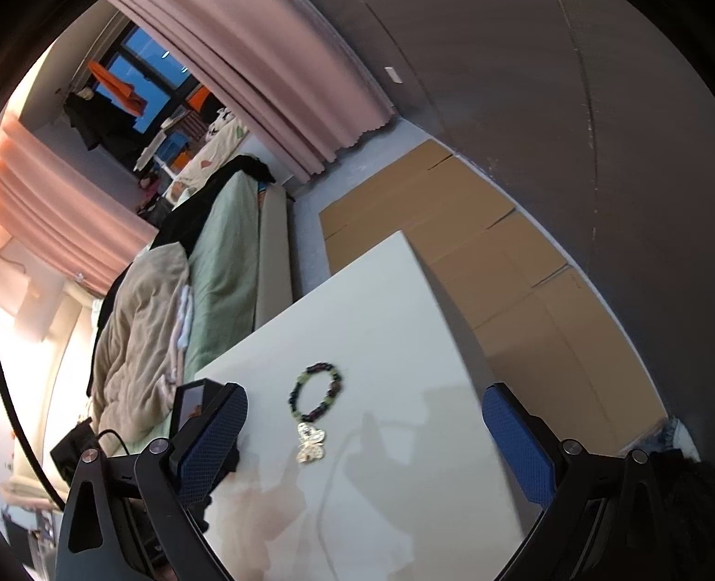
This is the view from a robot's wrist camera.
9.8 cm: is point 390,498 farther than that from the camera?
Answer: yes
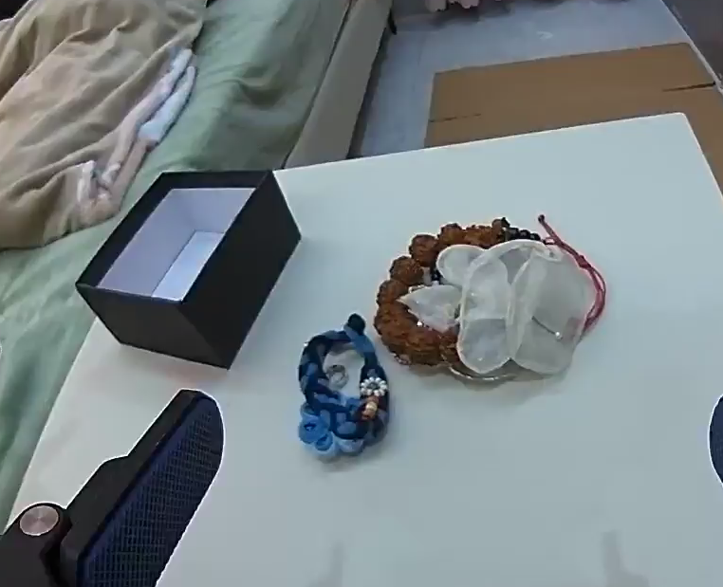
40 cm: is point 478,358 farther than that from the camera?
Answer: no
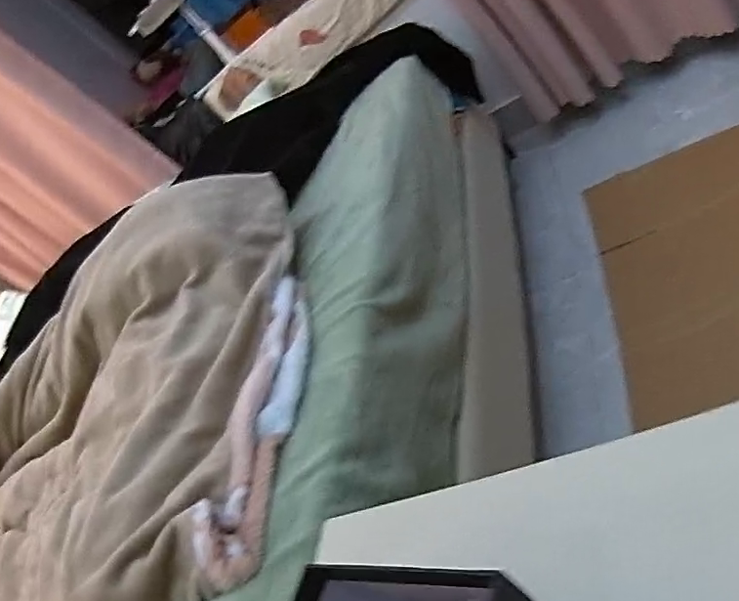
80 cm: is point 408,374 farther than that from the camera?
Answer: no
